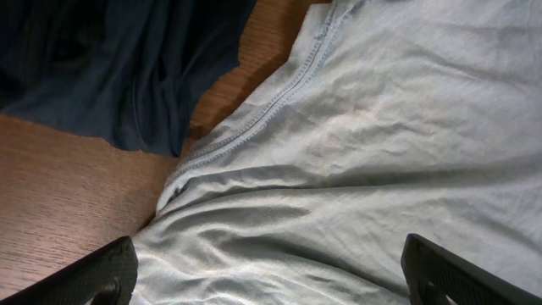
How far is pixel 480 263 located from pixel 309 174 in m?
0.170

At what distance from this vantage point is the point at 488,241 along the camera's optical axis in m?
0.224

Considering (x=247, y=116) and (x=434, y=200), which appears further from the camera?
(x=434, y=200)

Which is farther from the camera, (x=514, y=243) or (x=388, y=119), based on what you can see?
(x=514, y=243)

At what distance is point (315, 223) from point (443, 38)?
6.08 inches

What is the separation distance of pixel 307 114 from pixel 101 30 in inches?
4.95

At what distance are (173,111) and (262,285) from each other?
0.155 meters

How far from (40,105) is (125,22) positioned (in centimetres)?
6.5

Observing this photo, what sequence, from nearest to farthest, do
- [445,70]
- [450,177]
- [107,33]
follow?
[107,33]
[445,70]
[450,177]

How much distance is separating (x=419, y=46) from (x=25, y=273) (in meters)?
0.334

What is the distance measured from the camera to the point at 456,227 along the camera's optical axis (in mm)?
219

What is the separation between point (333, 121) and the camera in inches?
7.49

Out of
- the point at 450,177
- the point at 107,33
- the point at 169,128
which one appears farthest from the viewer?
the point at 450,177

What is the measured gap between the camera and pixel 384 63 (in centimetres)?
18.1

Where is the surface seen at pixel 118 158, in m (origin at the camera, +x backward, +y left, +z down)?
(-0.191, 0.107, 0.003)

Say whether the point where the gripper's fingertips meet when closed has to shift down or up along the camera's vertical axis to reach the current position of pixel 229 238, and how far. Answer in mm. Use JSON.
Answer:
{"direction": "down", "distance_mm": 30}

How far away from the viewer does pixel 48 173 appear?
19.1cm

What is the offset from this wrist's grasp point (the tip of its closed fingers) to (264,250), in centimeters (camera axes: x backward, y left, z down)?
(-11.5, 0.4, 4.1)

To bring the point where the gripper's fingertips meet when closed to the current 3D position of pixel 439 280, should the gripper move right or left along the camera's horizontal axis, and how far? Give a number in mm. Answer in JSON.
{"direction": "right", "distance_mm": 47}

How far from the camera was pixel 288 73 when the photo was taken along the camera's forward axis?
0.177 m

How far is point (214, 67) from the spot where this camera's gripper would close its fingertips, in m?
0.097

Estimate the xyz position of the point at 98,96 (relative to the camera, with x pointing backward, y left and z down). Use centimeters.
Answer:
(-14.6, 9.3, -3.0)

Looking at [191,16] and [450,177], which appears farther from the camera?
[450,177]

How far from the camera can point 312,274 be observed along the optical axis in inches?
8.67

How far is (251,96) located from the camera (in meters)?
0.181

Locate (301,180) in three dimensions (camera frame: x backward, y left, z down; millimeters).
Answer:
(-200, -22, 20)

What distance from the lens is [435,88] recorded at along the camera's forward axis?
18.8 cm
